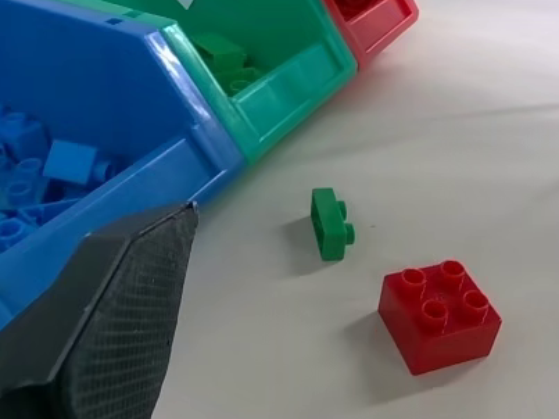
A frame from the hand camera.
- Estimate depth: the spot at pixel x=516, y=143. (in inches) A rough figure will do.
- About 12 in from the camera.
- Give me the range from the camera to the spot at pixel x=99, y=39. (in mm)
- 225 mm from the camera.
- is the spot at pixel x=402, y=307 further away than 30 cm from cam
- no
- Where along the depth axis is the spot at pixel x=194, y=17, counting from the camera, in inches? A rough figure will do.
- Estimated at 14 in.
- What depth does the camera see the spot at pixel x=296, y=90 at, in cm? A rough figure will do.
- 27 cm from the camera.
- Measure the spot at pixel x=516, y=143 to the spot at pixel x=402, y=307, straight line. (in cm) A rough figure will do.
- About 17 cm apart.
